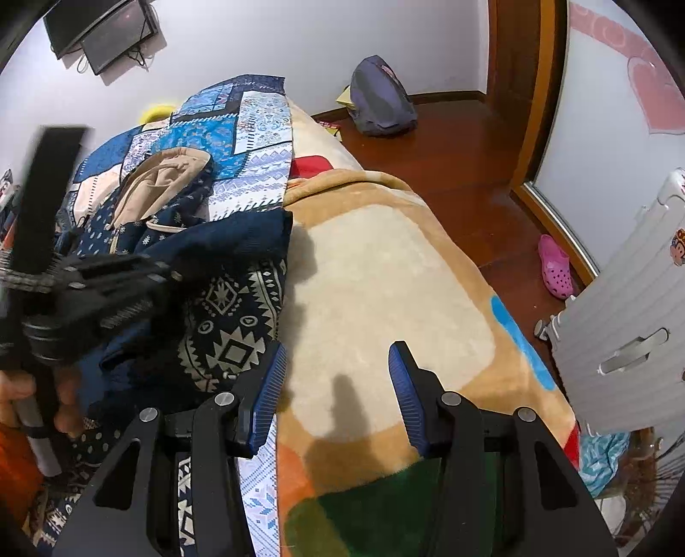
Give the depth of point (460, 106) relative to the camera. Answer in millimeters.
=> 1340
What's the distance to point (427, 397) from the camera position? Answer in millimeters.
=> 75
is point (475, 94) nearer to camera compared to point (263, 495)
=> Nope.
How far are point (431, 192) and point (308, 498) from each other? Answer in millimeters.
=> 1046
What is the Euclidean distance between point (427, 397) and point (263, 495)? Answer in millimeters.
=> 133
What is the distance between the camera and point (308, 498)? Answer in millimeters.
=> 122
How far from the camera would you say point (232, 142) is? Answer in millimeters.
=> 446
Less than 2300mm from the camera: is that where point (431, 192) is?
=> Yep.
